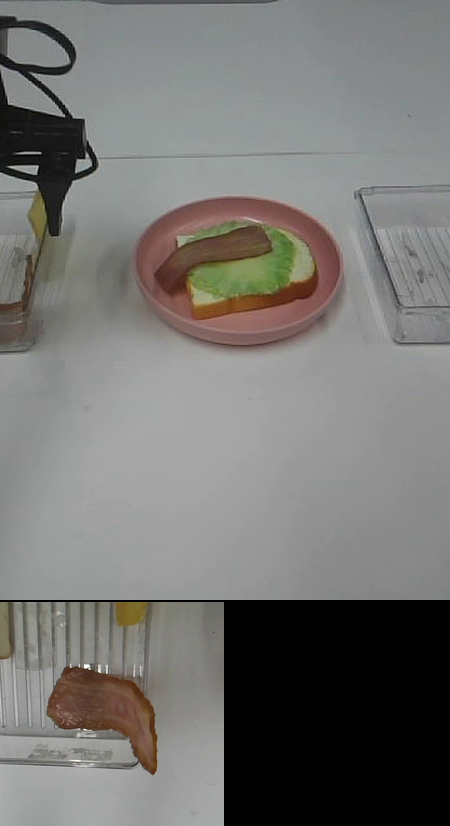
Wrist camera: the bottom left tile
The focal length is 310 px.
1. In the gripper's frame of reference, is the bacon strip at (104, 711) up or down from the jaws' axis, and how much?
5 millimeters up
2. Which way, and how far, should the hand shift sideways to be centered on the bacon strip at (104, 711)?
6 millimeters left
3. What's the approach-axis offset to the bacon strip at (104, 711) from the fingertips?
~135 millimeters
